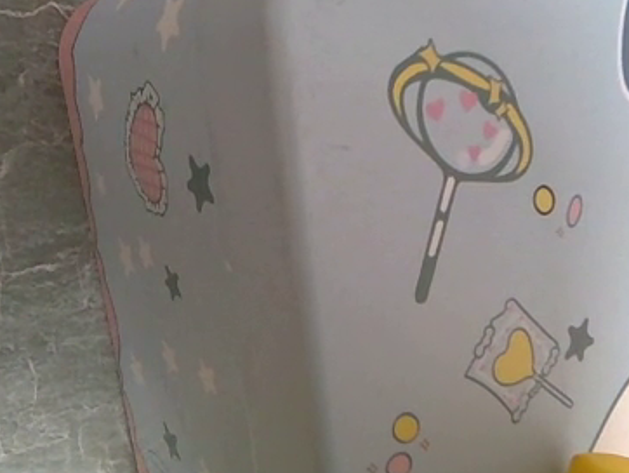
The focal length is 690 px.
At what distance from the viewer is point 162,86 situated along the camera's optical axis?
0.079 metres

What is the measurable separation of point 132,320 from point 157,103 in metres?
0.047

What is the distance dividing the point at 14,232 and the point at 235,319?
60 mm

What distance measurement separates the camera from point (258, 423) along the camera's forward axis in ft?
0.261

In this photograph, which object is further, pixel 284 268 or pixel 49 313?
pixel 49 313

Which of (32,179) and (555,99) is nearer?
(555,99)

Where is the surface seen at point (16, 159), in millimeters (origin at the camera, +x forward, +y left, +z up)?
(115, 52, 13)

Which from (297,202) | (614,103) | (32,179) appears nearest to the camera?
(297,202)

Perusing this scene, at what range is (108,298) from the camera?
0.411 ft

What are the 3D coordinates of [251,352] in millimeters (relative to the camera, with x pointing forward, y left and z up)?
(76, 7, -13)

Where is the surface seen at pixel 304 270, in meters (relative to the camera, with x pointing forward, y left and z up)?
(0.064, 0.001, -0.003)

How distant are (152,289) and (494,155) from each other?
0.054 metres

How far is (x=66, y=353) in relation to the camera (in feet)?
0.414

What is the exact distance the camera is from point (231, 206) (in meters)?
0.071

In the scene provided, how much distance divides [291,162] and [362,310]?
0.66 inches

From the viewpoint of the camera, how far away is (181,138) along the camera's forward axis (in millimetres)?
77

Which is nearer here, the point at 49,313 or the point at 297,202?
the point at 297,202

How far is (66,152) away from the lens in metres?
0.120

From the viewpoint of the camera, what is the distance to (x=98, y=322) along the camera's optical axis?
0.129 metres

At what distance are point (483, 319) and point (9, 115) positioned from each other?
8.5cm

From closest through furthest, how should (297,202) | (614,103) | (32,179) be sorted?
(297,202)
(614,103)
(32,179)

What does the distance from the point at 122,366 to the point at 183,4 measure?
8.0cm

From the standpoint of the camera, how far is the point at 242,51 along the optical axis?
62 millimetres
